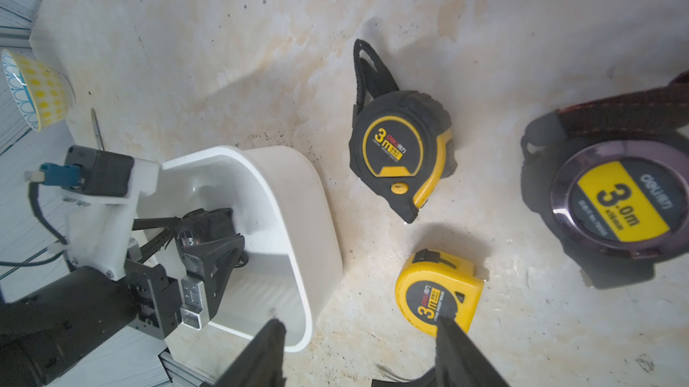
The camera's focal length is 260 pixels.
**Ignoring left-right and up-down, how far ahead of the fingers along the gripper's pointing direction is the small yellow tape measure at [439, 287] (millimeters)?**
62 millimeters

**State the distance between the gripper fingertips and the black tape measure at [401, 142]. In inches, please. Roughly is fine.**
4 inches

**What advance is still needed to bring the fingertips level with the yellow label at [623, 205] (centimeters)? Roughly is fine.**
3 centimeters

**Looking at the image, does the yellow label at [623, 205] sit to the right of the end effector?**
Yes

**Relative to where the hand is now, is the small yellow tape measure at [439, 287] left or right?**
Right

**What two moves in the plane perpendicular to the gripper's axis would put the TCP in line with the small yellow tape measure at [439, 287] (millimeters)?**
Right 51 millimeters; down 52 millimeters

